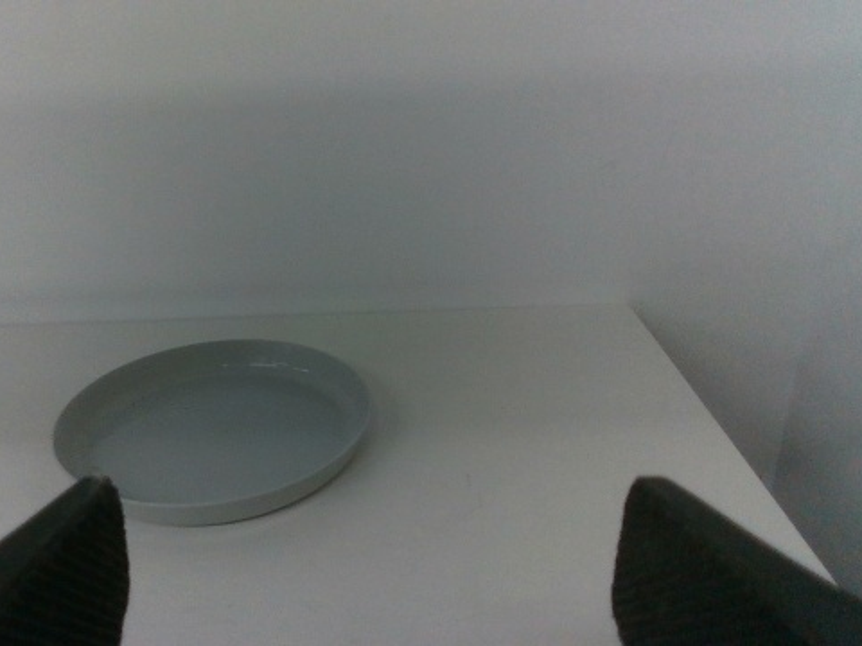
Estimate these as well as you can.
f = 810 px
Q1. What's the approach distance from the fingertips to the grey bowl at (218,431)? Tell me briefly.
A1. That'd be 339 mm.

Q2. left or right for the grey bowl
Tell me briefly.
A2. Left for the grey bowl.

